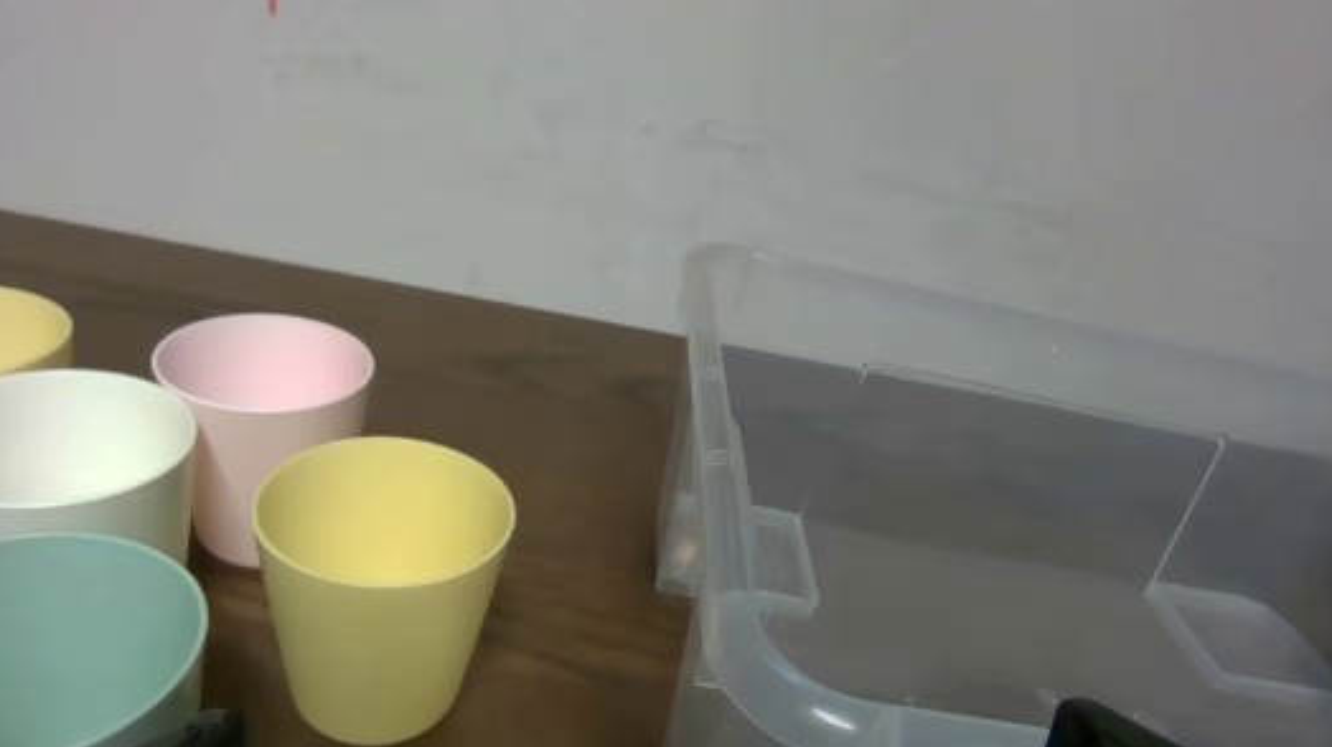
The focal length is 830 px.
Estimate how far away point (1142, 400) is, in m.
0.401
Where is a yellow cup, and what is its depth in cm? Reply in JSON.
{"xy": [385, 517], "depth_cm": 29.3}
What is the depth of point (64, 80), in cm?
52.6
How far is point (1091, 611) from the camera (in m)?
0.424
